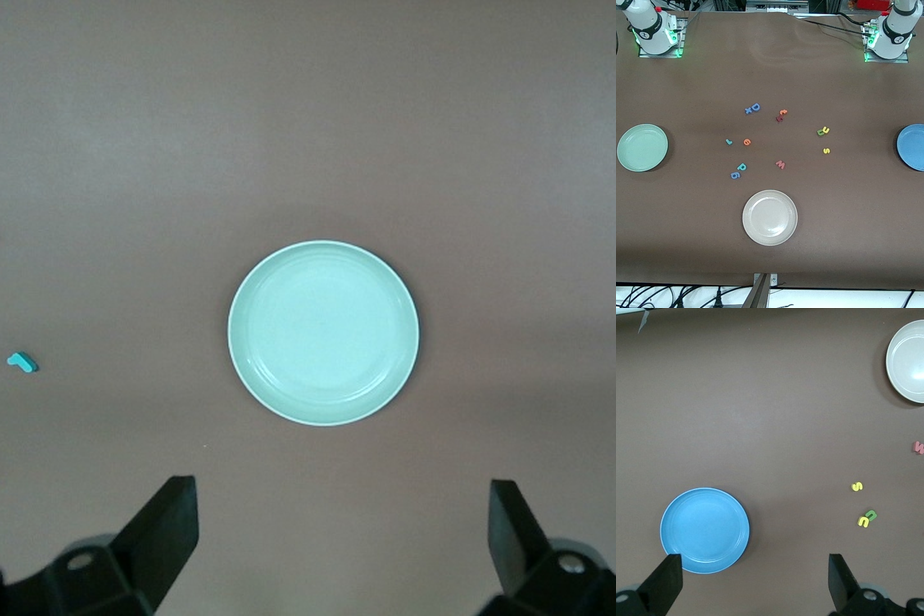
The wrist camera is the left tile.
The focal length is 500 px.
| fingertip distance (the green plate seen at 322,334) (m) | 0.378 |
